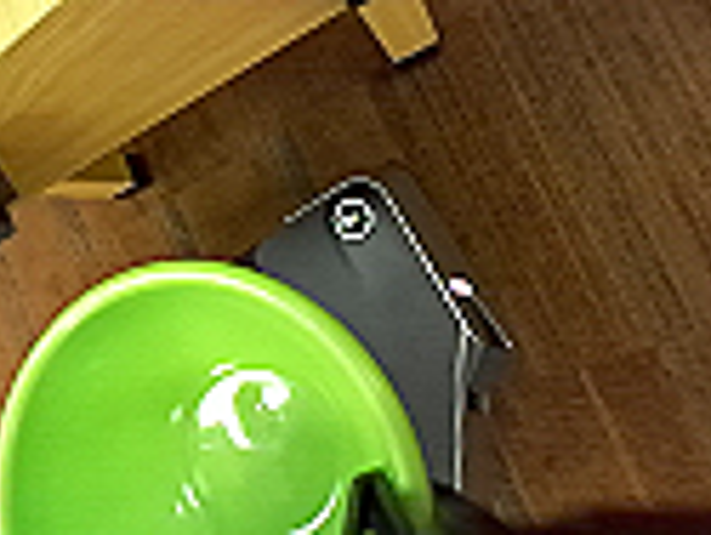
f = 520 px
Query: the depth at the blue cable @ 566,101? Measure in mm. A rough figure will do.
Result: I don't see a blue cable.
